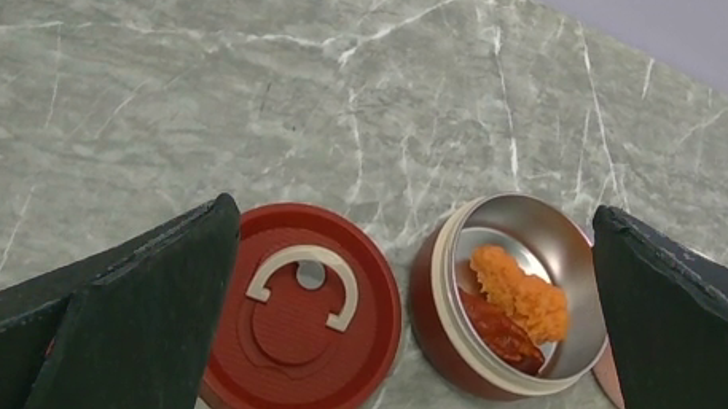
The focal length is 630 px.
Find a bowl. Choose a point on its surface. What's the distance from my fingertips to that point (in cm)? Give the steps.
Where the fingertips would meet: pixel (412, 216), depth ≈ 14.9 cm
Bowl: pixel (551, 249), depth ≈ 39.5 cm
Forward = object depth − fingertip depth = 39.5 − 14.9 = 24.6 cm
Right of the fingertips ≈ 7.9 cm
Down from the fingertips ≈ 5.0 cm
Total distance = √(forward² + right² + down²) = √(24.6² + 7.9² + 5.0²) = 26.3 cm
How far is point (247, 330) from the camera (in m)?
0.304
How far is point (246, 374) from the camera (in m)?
0.296
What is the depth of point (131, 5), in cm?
37.5
